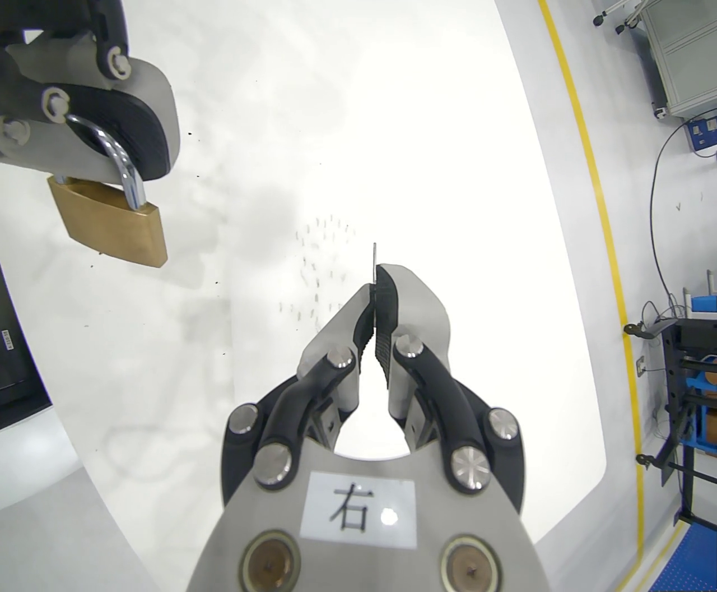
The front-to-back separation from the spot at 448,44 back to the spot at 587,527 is 1213 millimeters.
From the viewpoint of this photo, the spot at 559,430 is 370 millimeters away.
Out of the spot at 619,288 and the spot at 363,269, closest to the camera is the spot at 363,269.
